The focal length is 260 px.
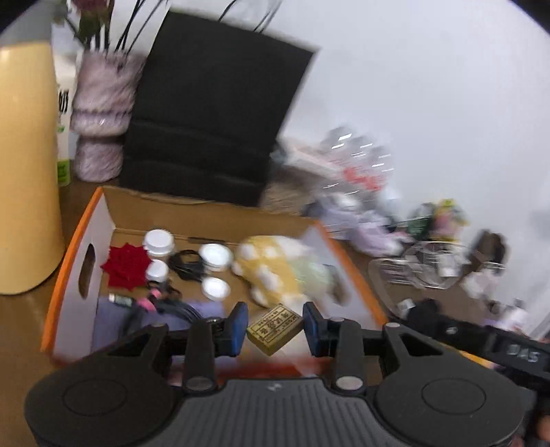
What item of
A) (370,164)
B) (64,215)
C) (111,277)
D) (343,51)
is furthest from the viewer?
(370,164)

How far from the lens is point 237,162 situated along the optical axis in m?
0.407

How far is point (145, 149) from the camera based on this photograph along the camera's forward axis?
352 millimetres

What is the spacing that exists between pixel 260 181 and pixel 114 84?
0.998 feet

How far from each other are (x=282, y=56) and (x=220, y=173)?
0.219 meters

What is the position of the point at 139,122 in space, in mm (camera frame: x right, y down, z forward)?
(-213, -194, 322)

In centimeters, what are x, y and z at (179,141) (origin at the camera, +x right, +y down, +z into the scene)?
(-15.4, -16.9, 36.2)

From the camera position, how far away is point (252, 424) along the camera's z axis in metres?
0.046

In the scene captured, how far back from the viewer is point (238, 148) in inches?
15.45

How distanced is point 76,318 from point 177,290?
0.120m

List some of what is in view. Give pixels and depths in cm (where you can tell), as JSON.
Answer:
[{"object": "orange cardboard box", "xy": [69, 268], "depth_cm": 16.2}, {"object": "black paper bag", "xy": [213, 120], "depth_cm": 35.4}, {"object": "yellow plush", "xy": [272, 265], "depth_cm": 29.8}, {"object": "vase", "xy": [100, 113], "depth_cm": 28.4}, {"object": "red flower", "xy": [126, 266], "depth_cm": 24.3}, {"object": "yellow thermos", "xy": [24, 179]}]

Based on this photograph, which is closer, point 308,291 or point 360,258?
point 308,291

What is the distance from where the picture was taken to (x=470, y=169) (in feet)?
2.073

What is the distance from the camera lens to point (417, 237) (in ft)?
2.283

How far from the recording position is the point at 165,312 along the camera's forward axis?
23.8 centimetres

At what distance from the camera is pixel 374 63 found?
406 millimetres

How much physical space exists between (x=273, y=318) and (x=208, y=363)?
79 mm

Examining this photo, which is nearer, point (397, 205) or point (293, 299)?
point (293, 299)
